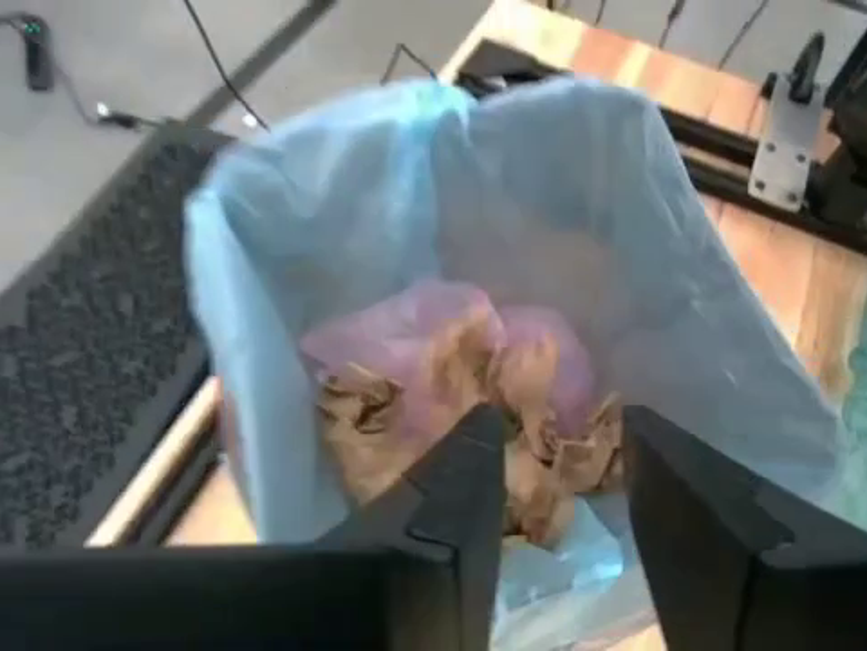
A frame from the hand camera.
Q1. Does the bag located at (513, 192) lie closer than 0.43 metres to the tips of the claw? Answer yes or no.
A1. Yes.

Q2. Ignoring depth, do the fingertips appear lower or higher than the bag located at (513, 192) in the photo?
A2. Lower.

